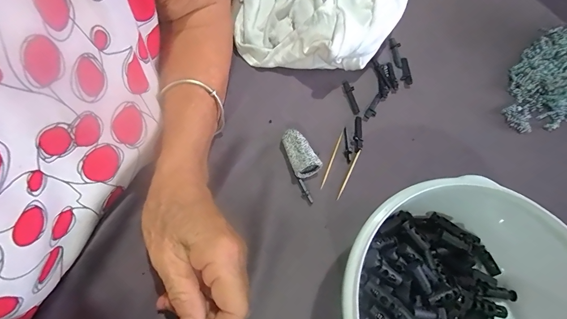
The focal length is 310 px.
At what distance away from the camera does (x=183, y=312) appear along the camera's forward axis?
0.201m

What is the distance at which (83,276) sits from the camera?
246 mm

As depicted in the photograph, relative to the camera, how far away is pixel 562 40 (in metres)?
0.338

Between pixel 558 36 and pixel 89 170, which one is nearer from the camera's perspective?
pixel 89 170

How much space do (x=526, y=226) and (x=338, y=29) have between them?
21.6 cm

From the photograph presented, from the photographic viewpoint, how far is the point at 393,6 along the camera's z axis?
31.2 cm

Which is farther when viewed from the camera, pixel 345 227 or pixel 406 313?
pixel 345 227

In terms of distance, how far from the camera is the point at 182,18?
27.9 centimetres

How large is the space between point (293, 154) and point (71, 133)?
0.549 feet

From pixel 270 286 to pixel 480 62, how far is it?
1.089 ft

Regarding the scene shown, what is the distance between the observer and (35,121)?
0.546 feet

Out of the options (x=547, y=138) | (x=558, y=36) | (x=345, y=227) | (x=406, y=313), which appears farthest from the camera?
(x=558, y=36)

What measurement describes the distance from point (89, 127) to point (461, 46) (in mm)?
397

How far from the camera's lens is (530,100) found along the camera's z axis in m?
0.318

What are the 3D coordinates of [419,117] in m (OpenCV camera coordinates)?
(0.138, -0.043, 0.316)

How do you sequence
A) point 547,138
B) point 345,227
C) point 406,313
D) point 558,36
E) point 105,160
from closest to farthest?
point 406,313
point 105,160
point 345,227
point 547,138
point 558,36

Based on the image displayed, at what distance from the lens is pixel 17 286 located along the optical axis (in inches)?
7.47

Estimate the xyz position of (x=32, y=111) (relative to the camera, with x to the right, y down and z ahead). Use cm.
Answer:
(-13.1, -2.5, 16.2)

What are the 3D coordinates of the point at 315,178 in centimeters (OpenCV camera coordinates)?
(3.0, 1.7, 29.0)

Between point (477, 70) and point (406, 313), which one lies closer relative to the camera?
point (406, 313)

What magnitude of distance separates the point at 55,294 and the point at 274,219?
0.581 feet

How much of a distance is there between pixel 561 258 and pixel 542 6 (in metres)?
0.319

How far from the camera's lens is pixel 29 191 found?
0.585 ft
